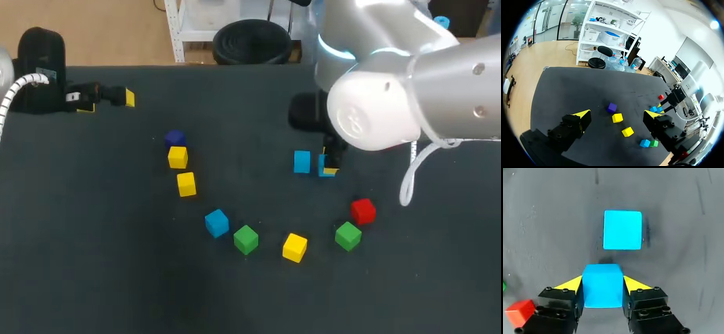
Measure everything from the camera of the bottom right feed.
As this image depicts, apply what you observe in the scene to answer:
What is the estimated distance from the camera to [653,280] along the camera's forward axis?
0.136 metres

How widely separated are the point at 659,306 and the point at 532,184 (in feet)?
0.542

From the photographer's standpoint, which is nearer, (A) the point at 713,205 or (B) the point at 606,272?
(B) the point at 606,272

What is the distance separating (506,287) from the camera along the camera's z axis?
12.8 cm

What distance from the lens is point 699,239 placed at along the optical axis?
135 mm

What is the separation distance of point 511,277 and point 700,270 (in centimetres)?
23.6

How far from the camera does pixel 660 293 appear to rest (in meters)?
0.073

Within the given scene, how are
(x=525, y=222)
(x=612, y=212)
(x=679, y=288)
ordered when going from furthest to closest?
(x=679, y=288) > (x=525, y=222) > (x=612, y=212)

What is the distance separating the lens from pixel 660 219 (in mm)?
128

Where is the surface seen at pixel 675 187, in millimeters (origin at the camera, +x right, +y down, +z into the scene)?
(72, -69, 124)

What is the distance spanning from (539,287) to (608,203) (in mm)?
121

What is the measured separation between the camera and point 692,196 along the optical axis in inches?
5.00

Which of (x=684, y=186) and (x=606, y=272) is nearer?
(x=606, y=272)

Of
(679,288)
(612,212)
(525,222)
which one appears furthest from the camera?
(679,288)

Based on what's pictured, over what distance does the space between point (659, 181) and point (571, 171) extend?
0.098m

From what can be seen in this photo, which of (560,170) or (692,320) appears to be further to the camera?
(692,320)

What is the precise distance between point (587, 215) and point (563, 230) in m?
0.028

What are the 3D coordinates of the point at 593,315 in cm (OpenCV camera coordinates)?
(-2.1, 7.5, 13.8)

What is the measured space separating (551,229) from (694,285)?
18.2 centimetres

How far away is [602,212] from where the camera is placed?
0.124 metres

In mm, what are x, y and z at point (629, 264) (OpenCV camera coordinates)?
(17, 14, 132)

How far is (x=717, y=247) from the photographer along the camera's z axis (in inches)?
5.45

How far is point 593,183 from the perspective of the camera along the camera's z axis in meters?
0.119
